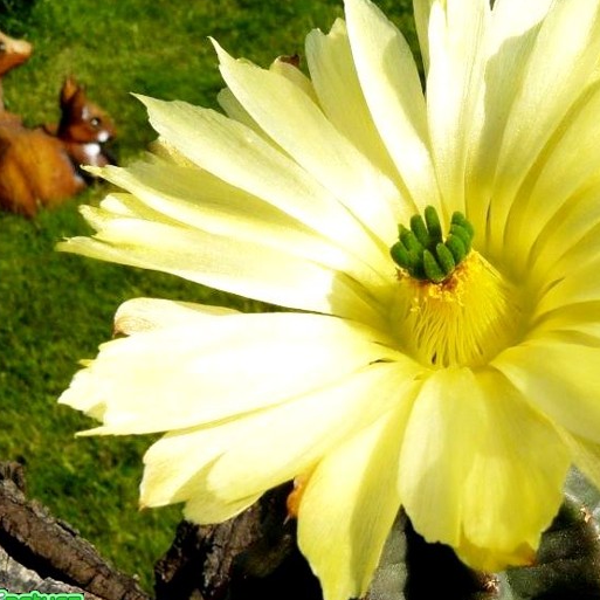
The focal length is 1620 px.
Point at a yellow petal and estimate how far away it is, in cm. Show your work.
Location: (213, 365)
Edges: (61, 395), (384, 344)
Size in pixels = √((384 − 61)² + (395 − 344)²) = 327 px
True size ≈ 3.8 cm
Distance from the camera = focal length × true size / size in pixels = 1620 × 3.8 / 327 = 18.8 cm
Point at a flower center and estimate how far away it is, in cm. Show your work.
Location: (450, 296)
Edges: (414, 215), (482, 363)
Size in pixels = √((482 − 414)² + (363 − 215)²) = 163 px
True size ≈ 2.2 cm
Distance from the camera = focal length × true size / size in pixels = 1620 × 2.2 / 163 = 21.9 cm
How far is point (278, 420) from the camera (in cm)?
18.8
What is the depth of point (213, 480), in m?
0.18
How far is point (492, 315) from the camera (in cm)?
21.9
